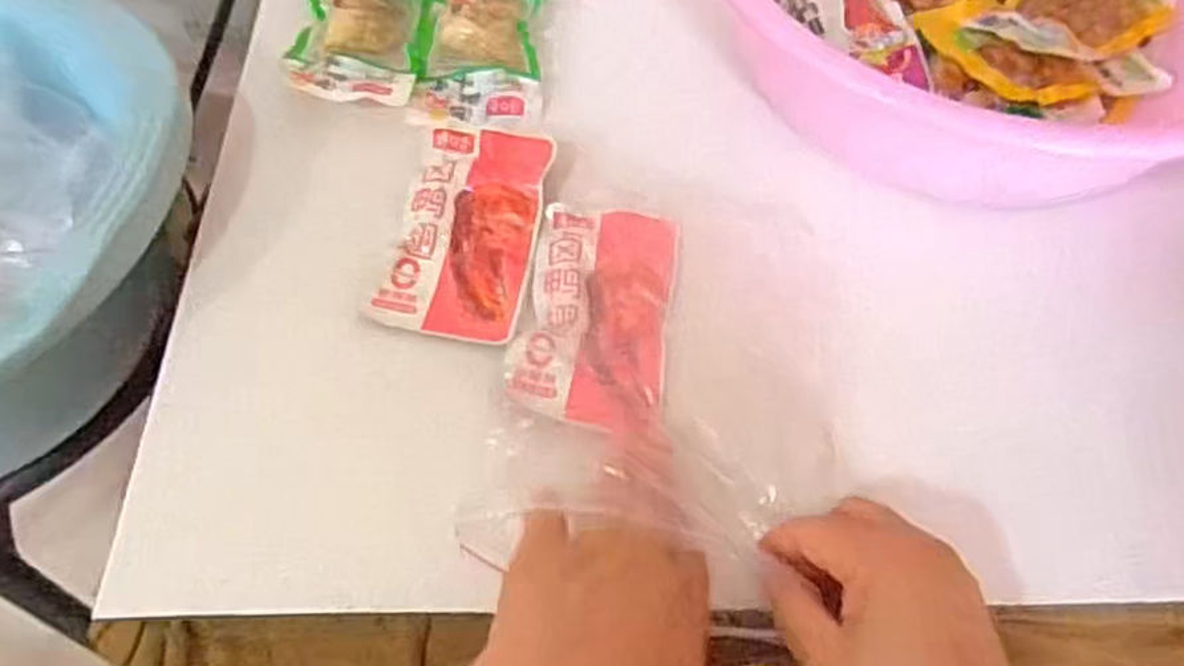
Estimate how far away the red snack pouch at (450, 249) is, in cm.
48.8
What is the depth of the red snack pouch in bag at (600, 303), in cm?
46.0
